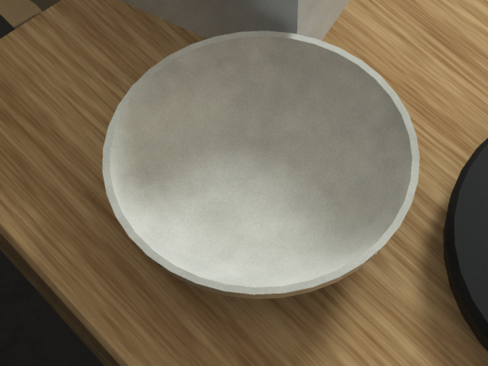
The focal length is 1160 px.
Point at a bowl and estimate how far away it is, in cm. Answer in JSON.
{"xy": [261, 164], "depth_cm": 49.8}
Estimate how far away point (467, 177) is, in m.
0.481
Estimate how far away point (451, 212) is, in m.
0.474
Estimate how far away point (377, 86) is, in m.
0.485
